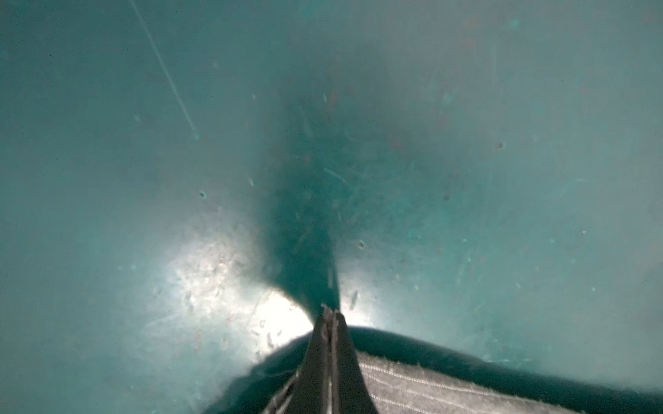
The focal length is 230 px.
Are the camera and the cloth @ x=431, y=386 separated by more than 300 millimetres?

no

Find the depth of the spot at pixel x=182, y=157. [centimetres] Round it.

8

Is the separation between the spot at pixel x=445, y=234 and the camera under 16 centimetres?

yes

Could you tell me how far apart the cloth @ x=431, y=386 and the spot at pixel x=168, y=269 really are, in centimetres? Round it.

13

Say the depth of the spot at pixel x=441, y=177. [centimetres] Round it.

9

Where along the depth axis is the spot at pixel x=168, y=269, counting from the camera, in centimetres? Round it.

9

